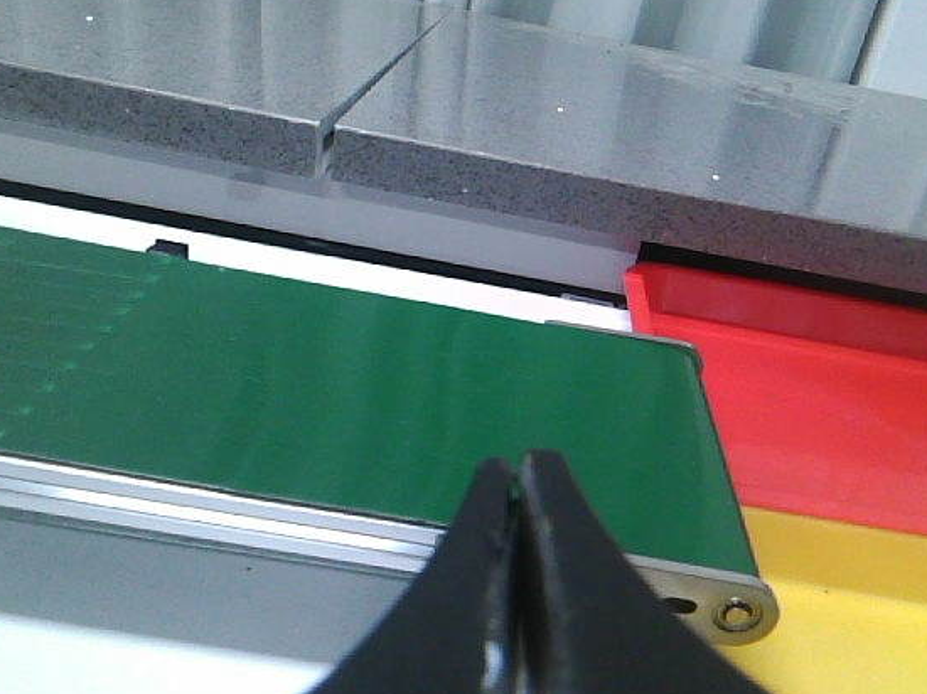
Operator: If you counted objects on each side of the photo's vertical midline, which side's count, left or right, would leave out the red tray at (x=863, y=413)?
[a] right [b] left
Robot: [b] left
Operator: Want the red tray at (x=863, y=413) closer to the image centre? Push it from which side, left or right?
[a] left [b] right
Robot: [b] right
